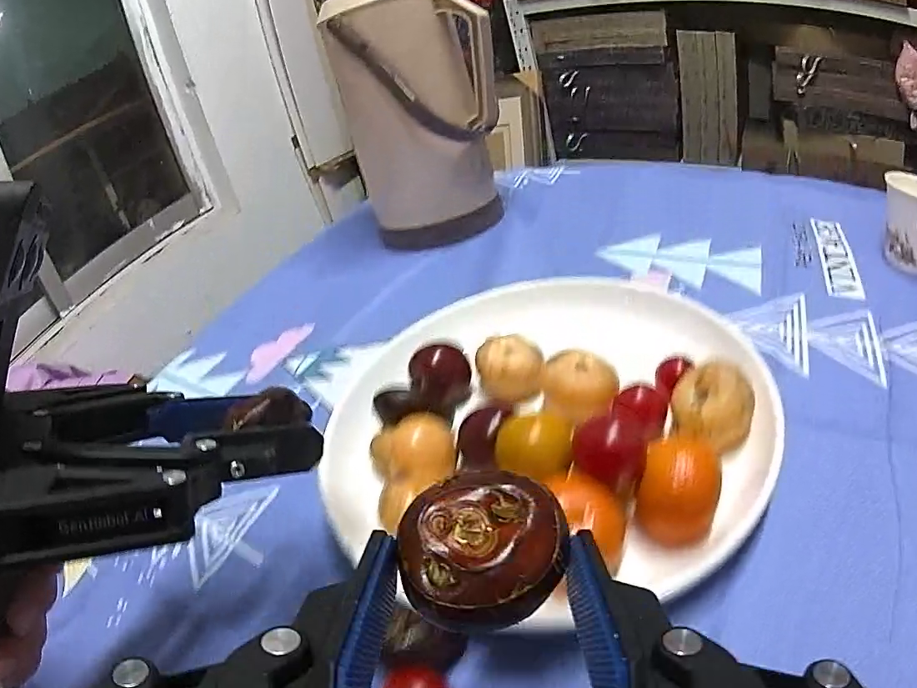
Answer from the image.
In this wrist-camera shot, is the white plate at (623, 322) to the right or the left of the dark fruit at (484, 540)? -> right
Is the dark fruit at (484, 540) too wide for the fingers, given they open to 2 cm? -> yes
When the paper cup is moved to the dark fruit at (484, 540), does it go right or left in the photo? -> left
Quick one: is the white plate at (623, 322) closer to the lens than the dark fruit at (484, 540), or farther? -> farther
